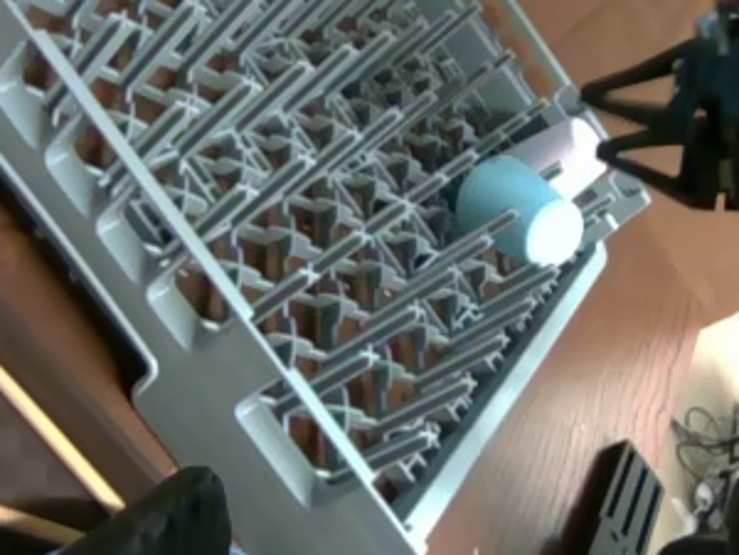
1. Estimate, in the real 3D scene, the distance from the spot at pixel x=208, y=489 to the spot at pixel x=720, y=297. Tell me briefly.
Around 0.979 m.
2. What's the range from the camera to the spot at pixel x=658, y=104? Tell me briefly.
Estimated at 0.480 m.
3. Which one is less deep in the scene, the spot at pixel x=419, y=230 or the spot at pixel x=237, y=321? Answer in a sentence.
The spot at pixel x=237, y=321 is nearer the lens.
